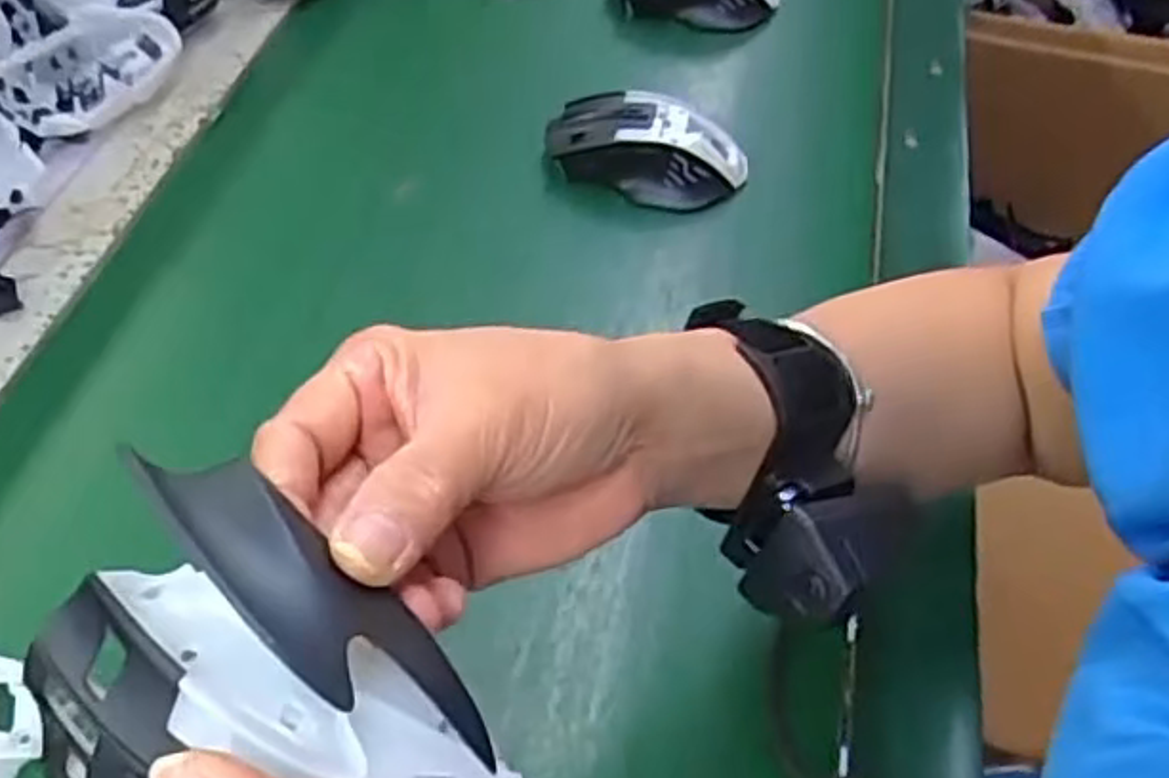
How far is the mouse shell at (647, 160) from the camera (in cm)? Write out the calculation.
Edges: (552, 117), (744, 186)
Actual span ≈ 11.8 cm
Apparent span = √((744 - 552)² + (186 - 117)²) = 204 px
Focal length ≈ 1090 px
Distance = focal length × actual span / apparent span = 1090 × 11.8 / 204 = 63.0 cm
